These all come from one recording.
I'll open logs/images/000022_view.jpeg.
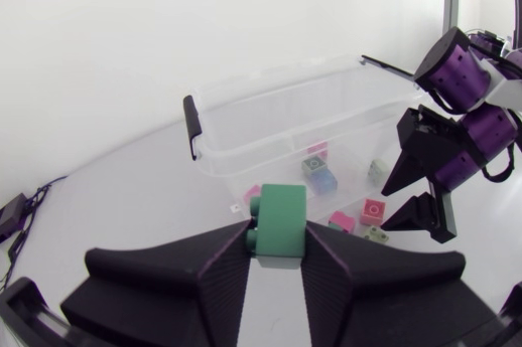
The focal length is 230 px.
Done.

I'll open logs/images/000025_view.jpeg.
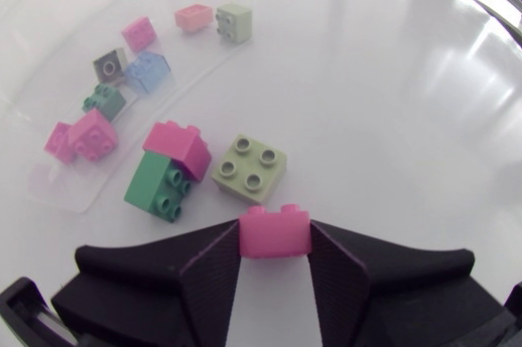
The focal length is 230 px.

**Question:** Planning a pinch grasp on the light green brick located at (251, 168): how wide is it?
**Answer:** 1.3 inches

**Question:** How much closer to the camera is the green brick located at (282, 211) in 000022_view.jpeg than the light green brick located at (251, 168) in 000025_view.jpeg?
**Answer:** 1.2 inches

